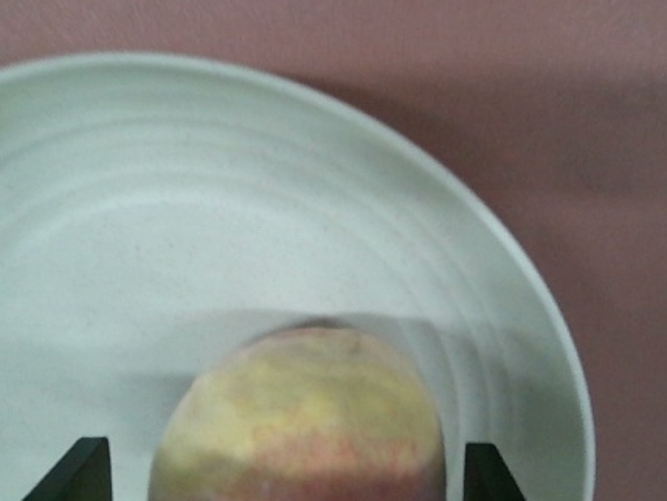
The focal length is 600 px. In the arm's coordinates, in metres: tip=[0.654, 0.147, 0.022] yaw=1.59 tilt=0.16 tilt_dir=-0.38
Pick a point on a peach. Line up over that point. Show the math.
Peach: pixel (300, 473)
Spot straight below the gripper: (293, 453)
Offset right in the picture ≈ 0.006 m
Offset up in the picture ≈ 0.018 m (measured in the arm's xy plane; from this camera angle, the point appears below the landing spot)
Picture right, in the arm's axes = (cos(yaw), sin(yaw)) = (cos(1.59), sin(1.59)) = (-0.019, 1.000)
Picture up, in the arm's axes = (-sin(yaw), cos(yaw)) = (-1.000, -0.019)
Move = offset right · picture right + offset up · picture up = 0.006 · (-0.019, 1.000) + 0.018 · (-1.000, -0.019) = (-0.018, 0.006) m
New position = tip + move = (0.654, 0.147) + (-0.018, 0.006) = (0.636, 0.153) m
Length of the move = √((-0.018)² + 0.006²) = 0.019 m
Already lined up (within 0.02 m)? 0.019 < 0.02, so yes
